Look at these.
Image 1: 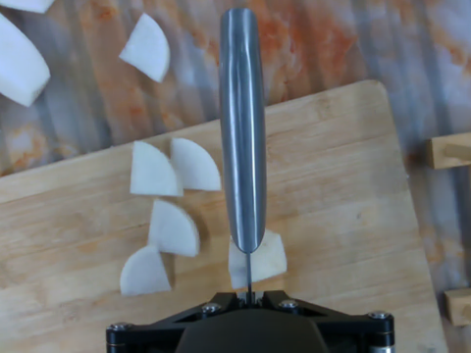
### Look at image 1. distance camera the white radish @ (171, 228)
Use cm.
31.2 cm

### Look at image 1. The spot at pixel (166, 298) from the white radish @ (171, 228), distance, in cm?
5.4 cm

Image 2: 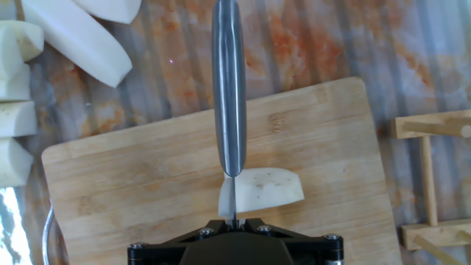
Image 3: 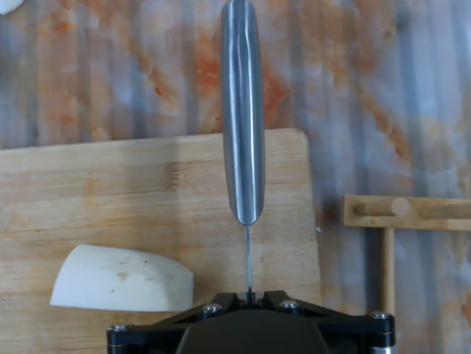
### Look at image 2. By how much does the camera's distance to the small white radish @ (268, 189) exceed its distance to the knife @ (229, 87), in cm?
15.4 cm

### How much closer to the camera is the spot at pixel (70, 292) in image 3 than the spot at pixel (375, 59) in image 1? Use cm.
4.3 cm

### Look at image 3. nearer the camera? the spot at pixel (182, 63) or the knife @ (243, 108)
The knife @ (243, 108)

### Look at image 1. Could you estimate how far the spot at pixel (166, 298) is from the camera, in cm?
32.3 cm

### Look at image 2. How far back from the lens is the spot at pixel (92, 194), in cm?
34.1 cm

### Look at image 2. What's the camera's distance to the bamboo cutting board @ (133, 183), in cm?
33.9 cm

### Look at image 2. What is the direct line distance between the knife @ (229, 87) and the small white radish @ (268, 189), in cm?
17.3 cm

